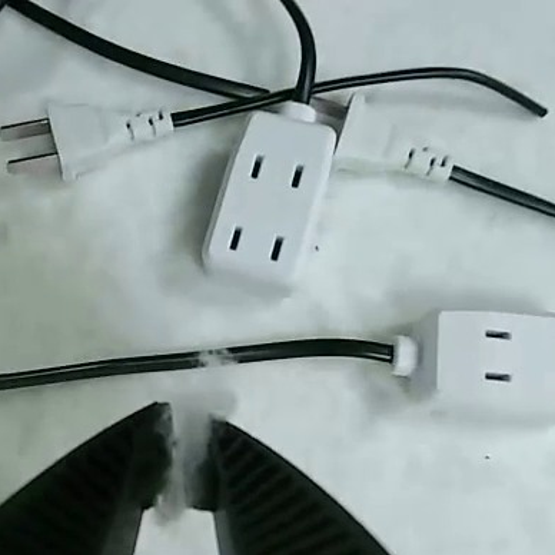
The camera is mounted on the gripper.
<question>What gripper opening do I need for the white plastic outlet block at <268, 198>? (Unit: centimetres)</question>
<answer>roughly 2.8 cm</answer>
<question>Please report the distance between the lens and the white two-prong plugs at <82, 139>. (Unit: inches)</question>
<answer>Close to 7.9 in.</answer>
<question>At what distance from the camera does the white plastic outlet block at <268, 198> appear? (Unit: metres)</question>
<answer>0.182 m, roughly.</answer>
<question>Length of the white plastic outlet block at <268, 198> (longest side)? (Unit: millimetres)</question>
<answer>It measures roughly 49 mm.</answer>
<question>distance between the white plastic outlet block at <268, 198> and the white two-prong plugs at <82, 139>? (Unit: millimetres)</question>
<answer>63 mm</answer>
